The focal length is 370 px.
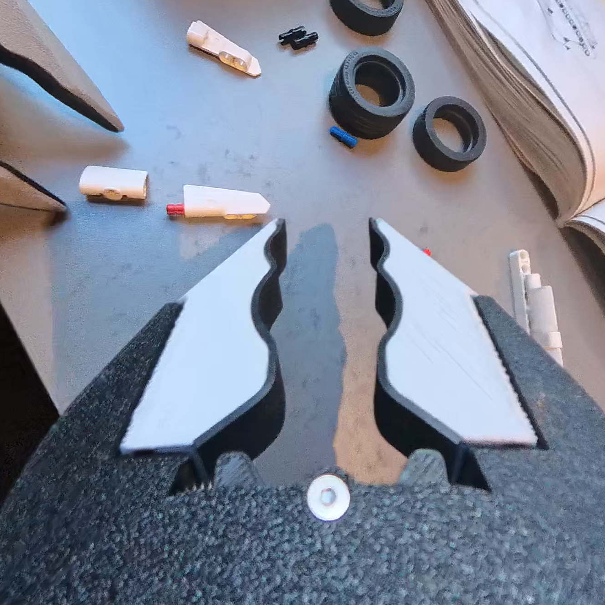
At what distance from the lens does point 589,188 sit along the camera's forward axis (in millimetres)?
196

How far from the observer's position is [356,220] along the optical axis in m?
0.191

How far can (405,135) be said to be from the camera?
0.668 feet

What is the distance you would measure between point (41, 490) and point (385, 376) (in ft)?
0.194

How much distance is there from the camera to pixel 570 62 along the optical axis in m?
0.194

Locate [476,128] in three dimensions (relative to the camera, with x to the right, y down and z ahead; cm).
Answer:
(10.4, -10.5, 20.0)

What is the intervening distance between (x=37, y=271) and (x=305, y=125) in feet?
0.460

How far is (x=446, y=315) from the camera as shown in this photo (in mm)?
88

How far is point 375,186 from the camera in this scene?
196 millimetres

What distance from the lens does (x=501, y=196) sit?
215 millimetres

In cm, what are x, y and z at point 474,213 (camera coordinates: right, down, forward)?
(10.5, -5.5, 20.9)

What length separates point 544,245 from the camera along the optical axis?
218 millimetres

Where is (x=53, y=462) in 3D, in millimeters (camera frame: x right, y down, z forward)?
(-39, 25, 66)

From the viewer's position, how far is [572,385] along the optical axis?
0.232 ft

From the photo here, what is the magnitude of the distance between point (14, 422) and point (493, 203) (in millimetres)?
309

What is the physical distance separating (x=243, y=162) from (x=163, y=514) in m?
0.160

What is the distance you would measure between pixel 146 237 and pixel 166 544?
0.458ft

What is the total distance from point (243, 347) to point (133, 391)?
0.022 m
